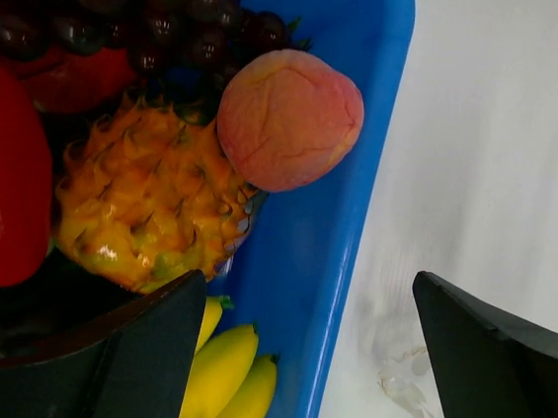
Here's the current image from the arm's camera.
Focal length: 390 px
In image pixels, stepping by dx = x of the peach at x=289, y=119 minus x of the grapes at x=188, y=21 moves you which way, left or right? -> Right
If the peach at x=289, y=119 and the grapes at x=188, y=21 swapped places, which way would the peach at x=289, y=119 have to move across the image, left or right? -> Left
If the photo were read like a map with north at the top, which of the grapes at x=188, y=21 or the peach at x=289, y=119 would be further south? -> The peach
